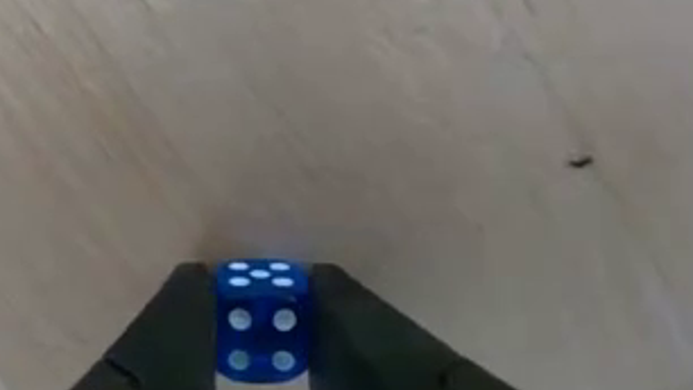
Say the depth of the tiny blue die at pixel [261, 320]. A rough figure will do.
Answer: The estimated depth of the tiny blue die at pixel [261, 320] from the camera is 98 mm.
Estimate how far from the lens the spot at pixel [338, 46] is. A rough figure will do.
Answer: The spot at pixel [338, 46] lies at roughly 102 mm from the camera.
Distance between the spot at pixel [431, 354] and the spot at pixel [562, 327] please
A rough figure will do.
Answer: Measured point to point, the spot at pixel [431, 354] and the spot at pixel [562, 327] are 42 mm apart.
Guess how far the spot at pixel [415, 23] is from the lens. A rough figure will do.
Answer: Looking through the camera, the spot at pixel [415, 23] is about 102 mm away.
Estimate, in the real 3D scene, the distance from the spot at pixel [338, 46] to the tiny blue die at pixel [261, 320]. A rough figure will do.
Answer: The spot at pixel [338, 46] and the tiny blue die at pixel [261, 320] sit about 39 mm from each other.
From this vantage point, how far off is the spot at pixel [218, 62]? A rough figure will do.
Answer: Seen from the camera, the spot at pixel [218, 62] lies at a depth of 101 mm.
Let me know the depth of the spot at pixel [204, 78]. A rough figure will do.
Answer: Measured from the camera, the spot at pixel [204, 78] is 101 mm away.
Which sits further from the lens, the spot at pixel [431, 354] or the spot at pixel [562, 327]?
Answer: Looking at the spot at pixel [562, 327] and the spot at pixel [431, 354], the one further back is the spot at pixel [562, 327].
